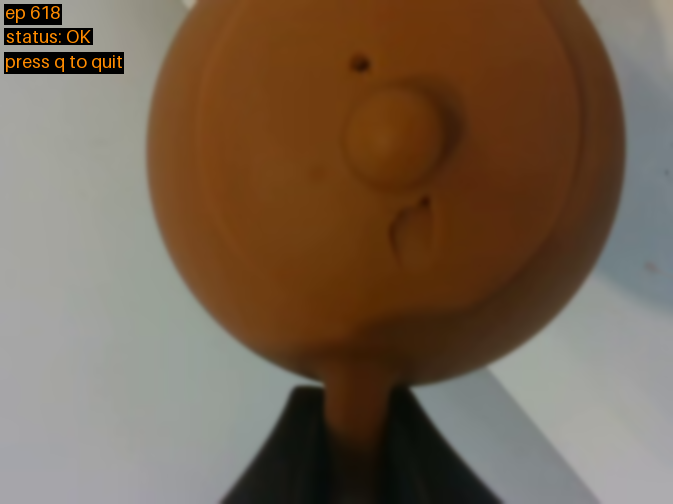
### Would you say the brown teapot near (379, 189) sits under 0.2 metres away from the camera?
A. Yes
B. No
A

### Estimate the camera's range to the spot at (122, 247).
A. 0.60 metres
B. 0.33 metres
B

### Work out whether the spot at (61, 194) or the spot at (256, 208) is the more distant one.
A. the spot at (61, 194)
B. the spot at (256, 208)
A

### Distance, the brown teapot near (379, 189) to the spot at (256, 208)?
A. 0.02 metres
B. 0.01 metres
A

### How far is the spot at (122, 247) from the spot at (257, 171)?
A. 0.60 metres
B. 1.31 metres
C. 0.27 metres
C

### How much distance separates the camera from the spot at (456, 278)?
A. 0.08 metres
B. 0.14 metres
A

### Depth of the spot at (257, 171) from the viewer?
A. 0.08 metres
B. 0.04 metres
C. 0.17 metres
A

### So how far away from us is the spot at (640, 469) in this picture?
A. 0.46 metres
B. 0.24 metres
B

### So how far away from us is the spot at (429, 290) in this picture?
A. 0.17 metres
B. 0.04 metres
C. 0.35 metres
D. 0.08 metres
D

